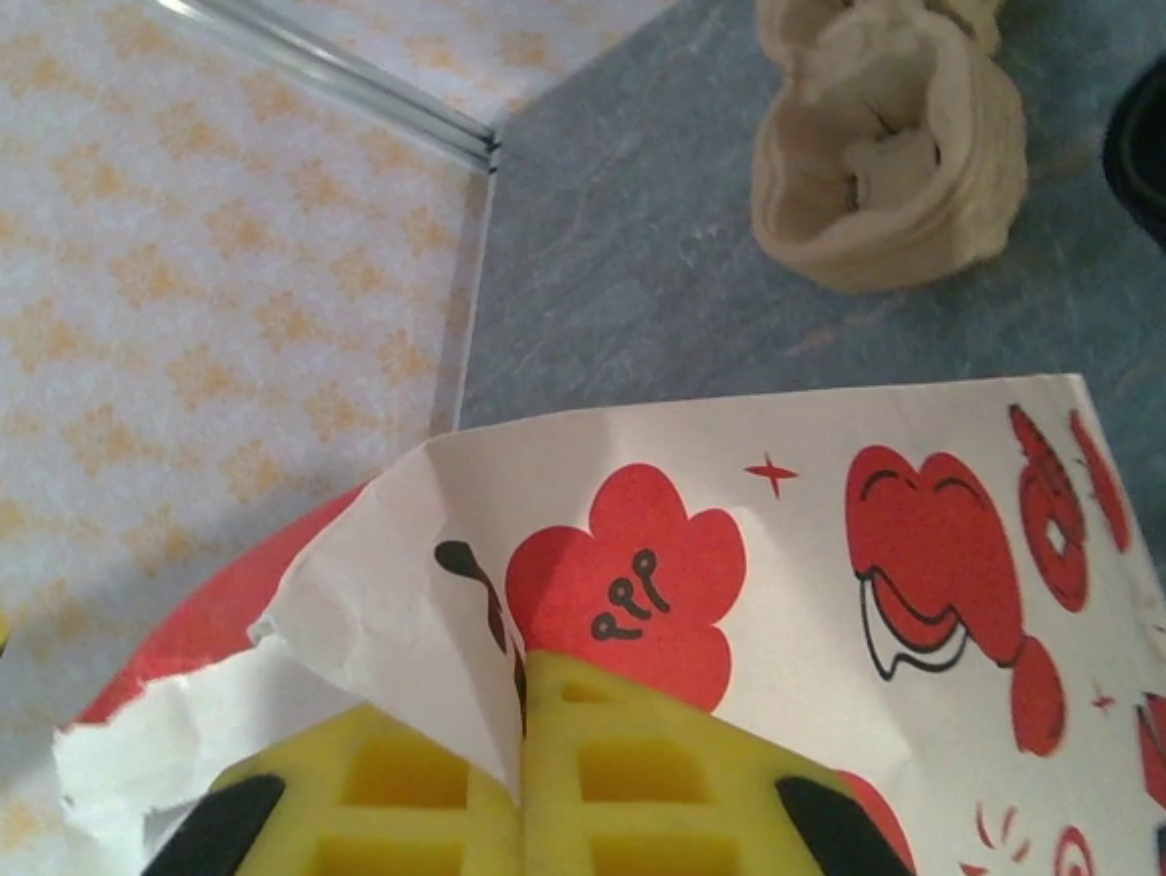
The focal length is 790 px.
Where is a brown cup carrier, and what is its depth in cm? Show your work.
Position in the image: (890, 164)
Endpoints: (773, 104), (1019, 104)
Apparent size = 1019 - 773 = 246 px
Real size ≈ 10.6 cm
Depth = focal length * real size / apparent size = 790 * 10.6 / 246 = 34.0 cm
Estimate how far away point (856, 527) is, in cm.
13.5
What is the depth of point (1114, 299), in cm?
32.4
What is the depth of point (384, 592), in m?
0.07
